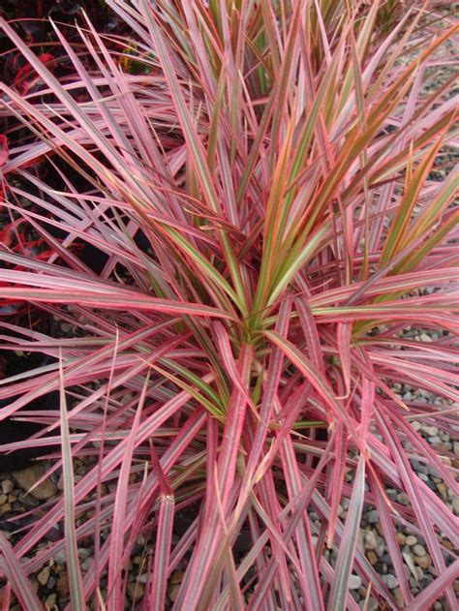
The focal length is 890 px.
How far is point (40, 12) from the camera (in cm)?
107.1
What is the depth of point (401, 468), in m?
0.758
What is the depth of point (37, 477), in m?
1.000
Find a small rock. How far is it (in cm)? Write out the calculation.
Pixel: (32, 480)
Edges: (15, 471), (53, 495)
Apparent size = √((53 − 15)² + (495 − 471)²) = 45 px
True size ≈ 5.0 cm
Distance = focal length × true size ÷ apparent size = 890 × 5.0 ÷ 45 = 98.9 cm
